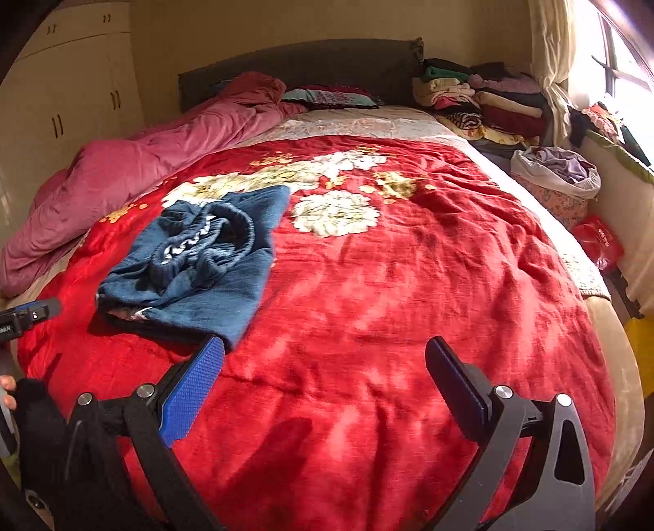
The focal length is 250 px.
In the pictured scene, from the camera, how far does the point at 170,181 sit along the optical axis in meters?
0.540

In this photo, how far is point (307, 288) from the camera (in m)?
0.221

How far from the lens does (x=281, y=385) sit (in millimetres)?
159

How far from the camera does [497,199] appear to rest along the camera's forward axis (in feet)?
0.914

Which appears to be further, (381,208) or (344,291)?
(381,208)

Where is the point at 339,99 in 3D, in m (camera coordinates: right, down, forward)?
(0.094, -1.103, 1.366)

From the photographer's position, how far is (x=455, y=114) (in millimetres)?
1161

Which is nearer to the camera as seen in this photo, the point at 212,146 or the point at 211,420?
the point at 211,420

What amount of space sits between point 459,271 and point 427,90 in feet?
5.442

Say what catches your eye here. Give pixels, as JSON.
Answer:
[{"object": "red bag", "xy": [599, 245]}, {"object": "laundry basket", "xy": [556, 180]}]

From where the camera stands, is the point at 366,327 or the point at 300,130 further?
the point at 300,130

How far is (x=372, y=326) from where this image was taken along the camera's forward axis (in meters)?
0.187

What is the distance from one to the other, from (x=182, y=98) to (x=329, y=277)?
255.3 centimetres

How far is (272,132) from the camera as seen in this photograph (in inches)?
35.18

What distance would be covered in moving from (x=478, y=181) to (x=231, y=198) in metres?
0.398

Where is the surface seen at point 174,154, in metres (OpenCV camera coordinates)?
(-0.435, -0.332, 0.579)

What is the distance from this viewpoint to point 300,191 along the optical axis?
0.362 metres

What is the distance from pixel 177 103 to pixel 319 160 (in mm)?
2486
